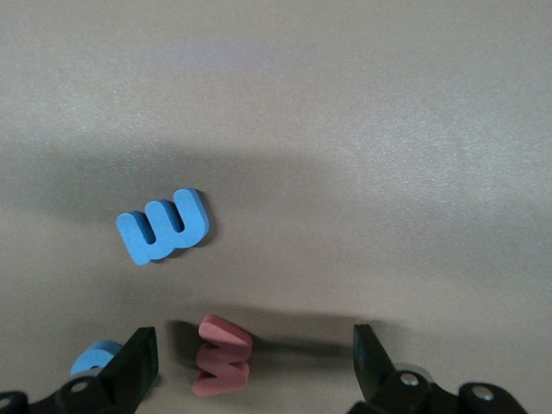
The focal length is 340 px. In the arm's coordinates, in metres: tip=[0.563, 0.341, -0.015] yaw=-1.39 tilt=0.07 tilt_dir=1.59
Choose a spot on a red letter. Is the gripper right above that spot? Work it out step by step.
Red letter: pixel (222, 355)
Going straight down, the gripper lands at: (255, 329)
Offset right in the picture ≈ -0.013 m
Offset up in the picture ≈ -0.004 m
Picture right, in the arm's axes = (cos(yaw), sin(yaw)) = (cos(-1.39), sin(-1.39)) = (0.180, -0.984)
Picture up, in the arm's axes = (-sin(yaw), cos(yaw)) = (0.984, 0.180)
Move = offset right × picture right + offset up × picture up = -0.013 × (0.180, -0.984) + (-0.004) × (0.984, 0.180) = (-0.006, 0.012) m
Target = tip + move = (0.563, 0.341) + (-0.006, 0.012) = (0.557, 0.353) m
Length of the move = √((-0.006)² + 0.012²) = 0.013 m
Lined up (within 0.02 m)? 0.013 < 0.02, so yes
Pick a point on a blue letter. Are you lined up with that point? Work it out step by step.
Blue letter: pixel (165, 226)
Going straight down, the gripper lands at: (255, 329)
Offset right in the picture ≈ -0.036 m
Offset up in the picture ≈ 0.055 m
Picture right, in the arm's axes = (cos(yaw), sin(yaw)) = (cos(-1.39), sin(-1.39)) = (0.180, -0.984)
Picture up, in the arm's axes = (-sin(yaw), cos(yaw)) = (0.984, 0.180)
Move = offset right × picture right + offset up × picture up = -0.036 × (0.180, -0.984) + 0.055 × (0.984, 0.180) = (0.048, 0.045) m
Target = tip + move = (0.563, 0.341) + (0.048, 0.045) = (0.611, 0.386) m
Length of the move = √(0.048² + 0.045²) = 0.066 m
Lined up (within 0.02 m)? 0.066 ≥ 0.02, so no
